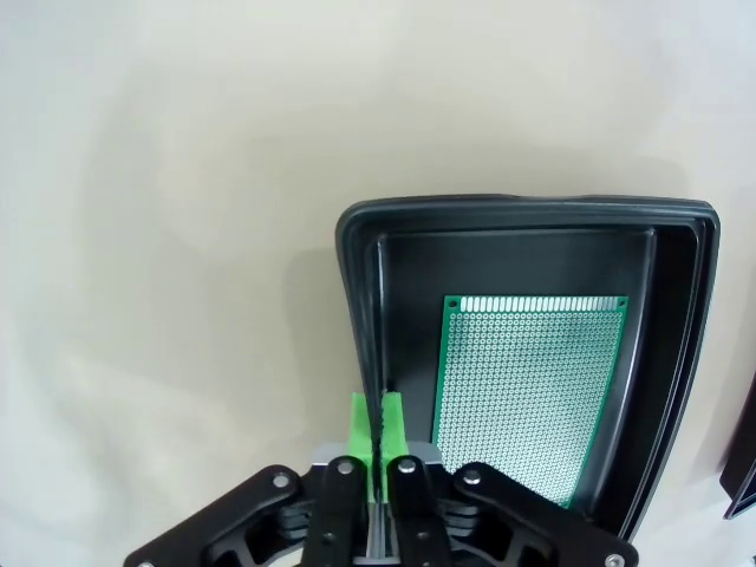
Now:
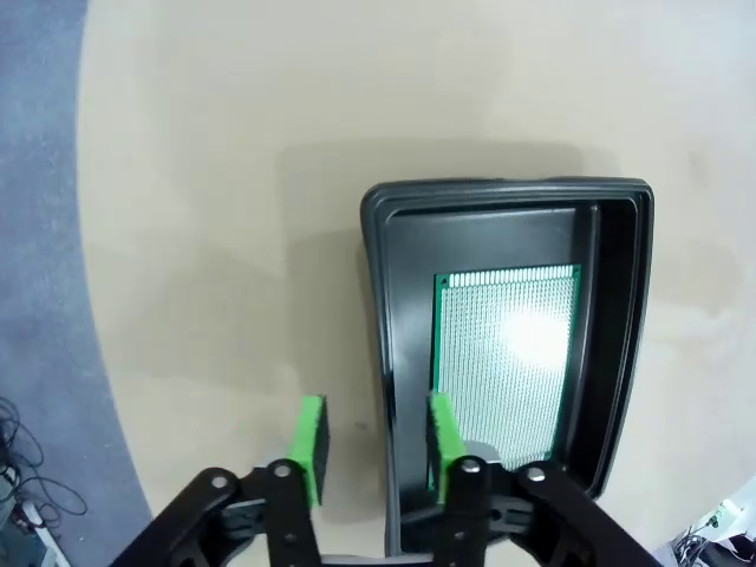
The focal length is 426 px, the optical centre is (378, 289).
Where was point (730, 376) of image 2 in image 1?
hidden
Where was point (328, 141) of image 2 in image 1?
out of view
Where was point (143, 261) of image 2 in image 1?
out of view
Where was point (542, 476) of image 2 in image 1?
on the gripper
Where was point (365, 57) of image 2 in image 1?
out of view
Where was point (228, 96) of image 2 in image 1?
out of view
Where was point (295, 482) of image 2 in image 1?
on the gripper
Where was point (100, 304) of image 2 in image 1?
out of view
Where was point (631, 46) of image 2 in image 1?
[97, 32]
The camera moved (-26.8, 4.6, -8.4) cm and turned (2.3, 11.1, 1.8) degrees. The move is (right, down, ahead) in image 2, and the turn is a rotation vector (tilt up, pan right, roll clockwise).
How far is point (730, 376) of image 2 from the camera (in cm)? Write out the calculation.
In image 1: hidden, so can't triangulate
Depth by eye ≈ 28.8 cm
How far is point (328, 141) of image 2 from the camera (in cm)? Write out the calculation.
In image 1: out of view, so can't triangulate
Depth by eye ≈ 15.6 cm
